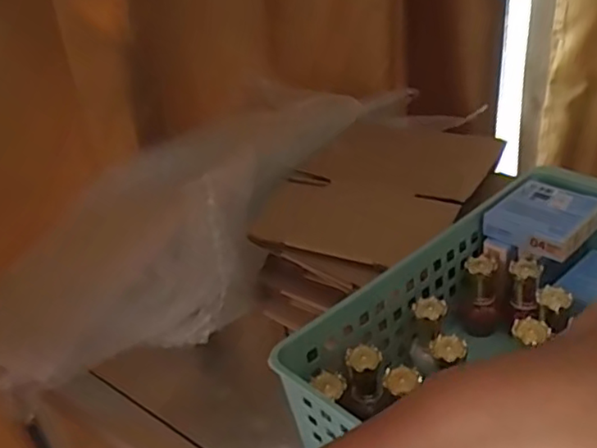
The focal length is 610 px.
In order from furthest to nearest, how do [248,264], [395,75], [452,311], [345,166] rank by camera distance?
[395,75] → [345,166] → [248,264] → [452,311]

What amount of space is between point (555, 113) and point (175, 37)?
0.674 metres

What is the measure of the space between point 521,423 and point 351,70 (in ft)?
1.811

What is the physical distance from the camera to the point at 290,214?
528 millimetres

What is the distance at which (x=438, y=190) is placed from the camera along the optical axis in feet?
2.032

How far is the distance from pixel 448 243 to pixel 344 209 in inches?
5.93

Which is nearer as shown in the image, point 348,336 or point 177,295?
point 348,336

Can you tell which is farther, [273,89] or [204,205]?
[273,89]

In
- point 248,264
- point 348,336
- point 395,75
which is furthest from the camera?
point 395,75

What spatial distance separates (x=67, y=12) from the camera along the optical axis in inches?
20.82

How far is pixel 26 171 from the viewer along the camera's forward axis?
646 mm

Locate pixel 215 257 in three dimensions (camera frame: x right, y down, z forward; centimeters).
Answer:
(-6.5, 2.6, 47.9)

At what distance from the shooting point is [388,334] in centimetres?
41.5

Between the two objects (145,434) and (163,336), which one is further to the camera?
(145,434)

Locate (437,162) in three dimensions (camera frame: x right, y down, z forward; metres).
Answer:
(0.140, -0.062, 0.611)

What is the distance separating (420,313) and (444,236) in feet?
0.205

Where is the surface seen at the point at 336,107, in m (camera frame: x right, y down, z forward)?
(0.039, -0.119, 0.621)

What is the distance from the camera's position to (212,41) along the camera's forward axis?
0.638m

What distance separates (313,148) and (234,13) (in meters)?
0.170

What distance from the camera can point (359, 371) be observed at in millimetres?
365

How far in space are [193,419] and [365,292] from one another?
1.469 ft

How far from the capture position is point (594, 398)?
0.211 m

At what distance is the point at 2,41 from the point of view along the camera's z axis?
52.2 centimetres
